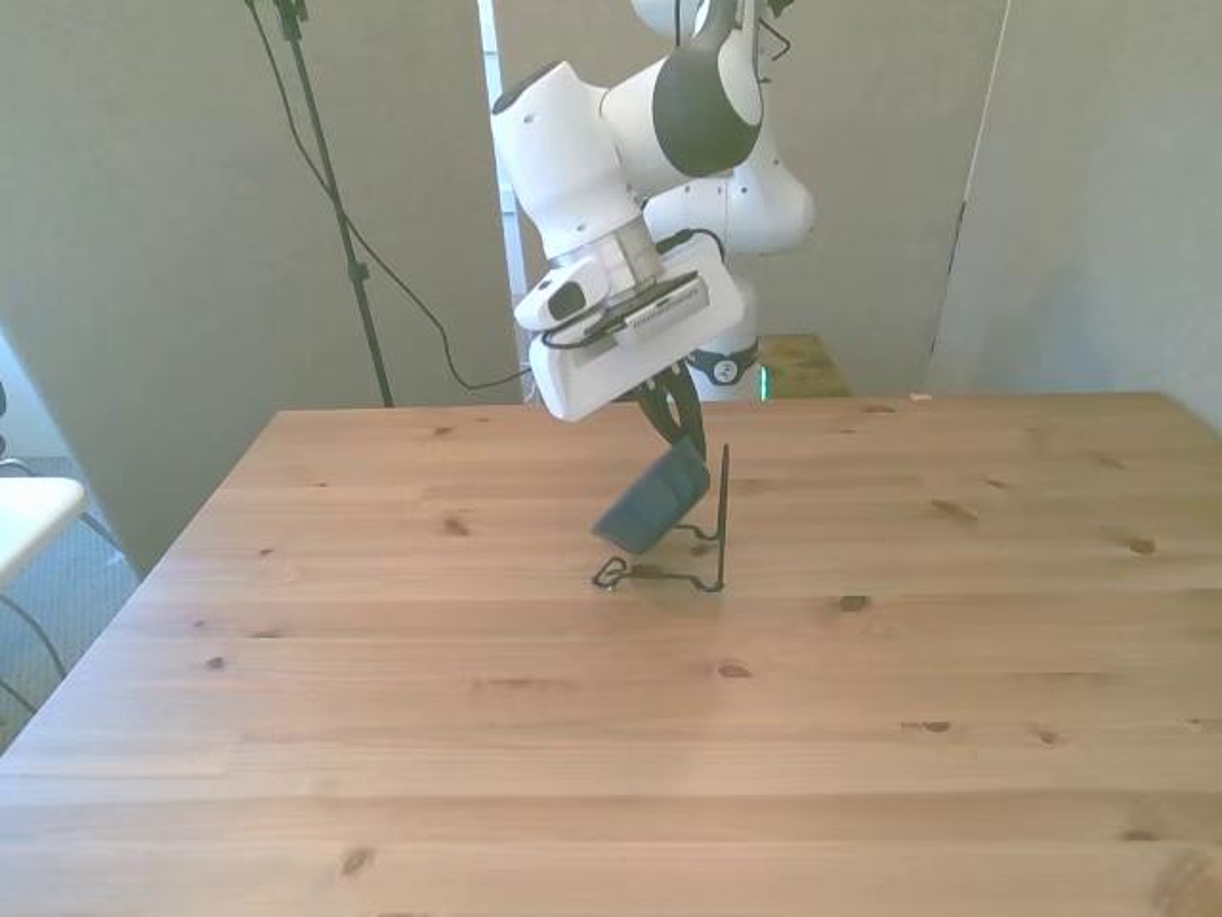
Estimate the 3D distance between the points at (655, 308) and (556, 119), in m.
0.17
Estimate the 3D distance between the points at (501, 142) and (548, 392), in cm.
19.7
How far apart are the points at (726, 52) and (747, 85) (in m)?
0.03
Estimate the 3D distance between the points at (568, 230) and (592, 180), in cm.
4.2
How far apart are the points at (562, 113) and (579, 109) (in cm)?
1.7
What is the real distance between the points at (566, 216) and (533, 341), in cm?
10.5
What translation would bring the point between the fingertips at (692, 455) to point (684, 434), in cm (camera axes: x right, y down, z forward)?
-0.9, -1.9, -2.0
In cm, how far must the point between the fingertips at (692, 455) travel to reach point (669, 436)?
3.2
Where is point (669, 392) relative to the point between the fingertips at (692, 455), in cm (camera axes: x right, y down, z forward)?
-2.4, -5.6, -3.0
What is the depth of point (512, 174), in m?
0.59
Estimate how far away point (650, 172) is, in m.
0.62
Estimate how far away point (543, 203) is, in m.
0.58
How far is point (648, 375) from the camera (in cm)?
66.3
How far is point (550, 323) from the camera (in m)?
0.60
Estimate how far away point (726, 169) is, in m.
0.60
